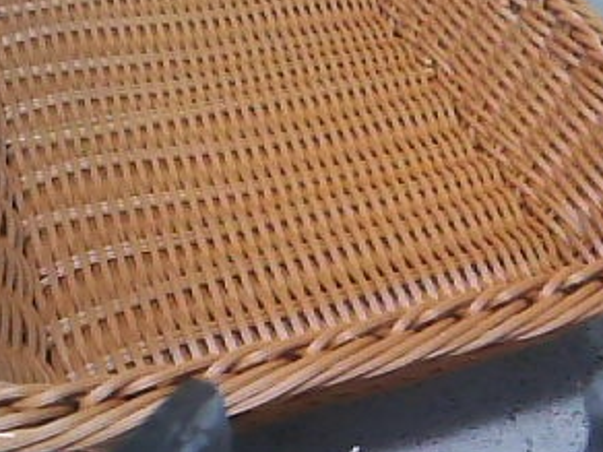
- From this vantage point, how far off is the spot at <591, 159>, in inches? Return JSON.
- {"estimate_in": 13.6}
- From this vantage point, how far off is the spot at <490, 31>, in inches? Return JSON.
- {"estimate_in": 15.6}
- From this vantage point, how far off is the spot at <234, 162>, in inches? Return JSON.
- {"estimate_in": 14.8}
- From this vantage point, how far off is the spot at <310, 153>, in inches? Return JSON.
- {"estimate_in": 15.0}
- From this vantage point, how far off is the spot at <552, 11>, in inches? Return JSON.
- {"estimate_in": 14.6}
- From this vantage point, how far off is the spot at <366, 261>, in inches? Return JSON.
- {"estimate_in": 13.4}
